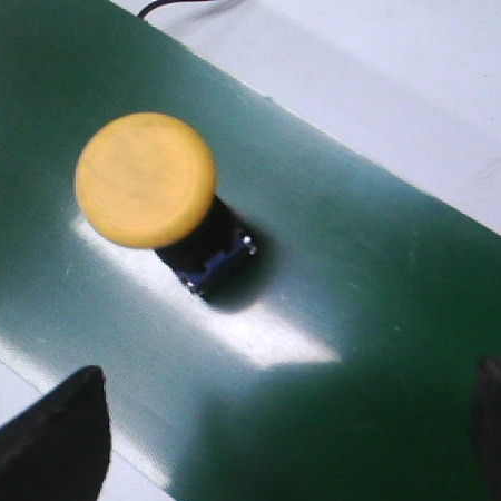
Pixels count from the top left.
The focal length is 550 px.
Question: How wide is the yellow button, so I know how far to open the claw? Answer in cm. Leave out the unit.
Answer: 3.4

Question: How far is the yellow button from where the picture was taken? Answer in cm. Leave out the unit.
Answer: 13.5

